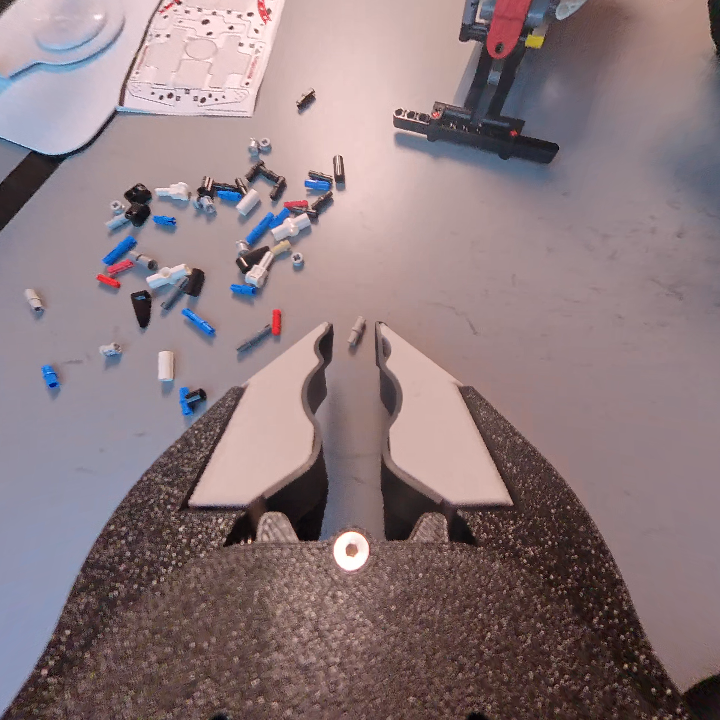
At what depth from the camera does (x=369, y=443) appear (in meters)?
0.158

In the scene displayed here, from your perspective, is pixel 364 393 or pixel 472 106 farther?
pixel 472 106

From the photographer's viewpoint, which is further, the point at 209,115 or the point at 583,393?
the point at 209,115

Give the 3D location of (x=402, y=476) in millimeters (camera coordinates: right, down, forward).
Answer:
(10, 27, 70)

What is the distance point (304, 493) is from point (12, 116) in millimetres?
374

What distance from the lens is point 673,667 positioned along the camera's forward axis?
0.410ft

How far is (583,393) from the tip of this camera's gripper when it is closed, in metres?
0.119

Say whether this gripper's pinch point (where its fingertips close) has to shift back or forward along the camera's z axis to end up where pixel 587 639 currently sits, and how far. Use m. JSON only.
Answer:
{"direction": "back", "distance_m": 0.110}

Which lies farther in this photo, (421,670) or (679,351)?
(679,351)

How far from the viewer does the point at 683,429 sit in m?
0.147

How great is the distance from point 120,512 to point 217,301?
13.9 centimetres

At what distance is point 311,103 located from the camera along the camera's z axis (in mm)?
218

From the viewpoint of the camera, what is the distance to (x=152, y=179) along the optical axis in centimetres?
21.2

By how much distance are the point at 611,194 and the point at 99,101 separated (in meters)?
0.365

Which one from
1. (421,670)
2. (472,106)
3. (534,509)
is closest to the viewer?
(421,670)

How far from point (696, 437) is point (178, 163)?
1.136 ft

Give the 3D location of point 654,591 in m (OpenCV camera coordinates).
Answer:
(0.128, 0.101, 0.132)

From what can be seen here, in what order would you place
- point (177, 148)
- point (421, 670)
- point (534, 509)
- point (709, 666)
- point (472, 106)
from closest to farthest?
point (421, 670)
point (534, 509)
point (709, 666)
point (472, 106)
point (177, 148)

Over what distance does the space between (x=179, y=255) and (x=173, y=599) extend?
201mm

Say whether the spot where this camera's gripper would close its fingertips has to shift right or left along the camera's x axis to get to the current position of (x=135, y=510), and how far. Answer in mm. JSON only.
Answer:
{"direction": "left", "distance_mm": 46}

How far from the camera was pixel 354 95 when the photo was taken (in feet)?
0.710

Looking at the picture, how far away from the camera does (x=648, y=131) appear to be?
0.619 feet

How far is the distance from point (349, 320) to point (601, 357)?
13.5 centimetres

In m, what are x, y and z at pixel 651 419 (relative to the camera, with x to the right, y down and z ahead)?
(0.144, 0.029, 0.149)

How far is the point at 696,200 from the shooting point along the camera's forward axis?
0.175 meters

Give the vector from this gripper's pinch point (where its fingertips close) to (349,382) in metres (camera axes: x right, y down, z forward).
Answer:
(-0.006, 0.027, 0.014)

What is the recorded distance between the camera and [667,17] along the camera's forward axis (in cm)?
20.9
